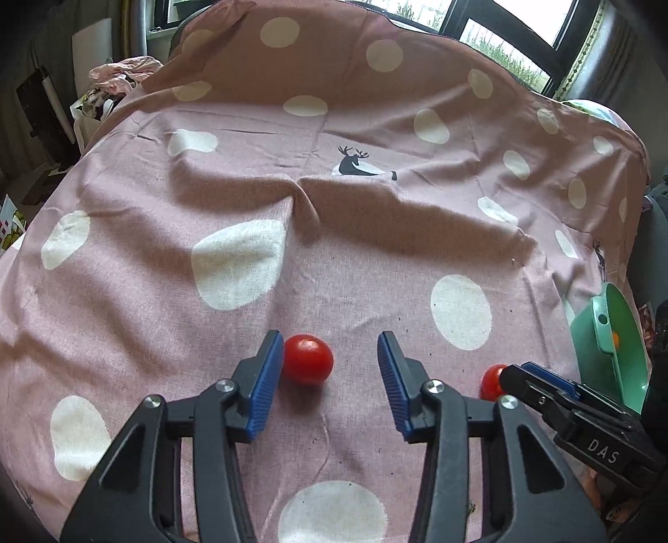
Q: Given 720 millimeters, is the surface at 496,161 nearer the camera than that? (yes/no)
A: yes
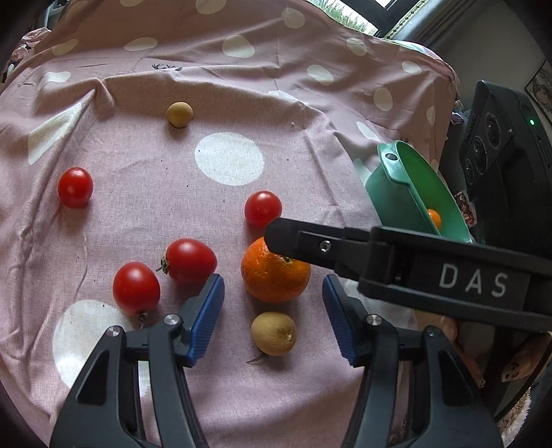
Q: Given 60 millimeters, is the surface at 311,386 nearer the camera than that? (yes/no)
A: no
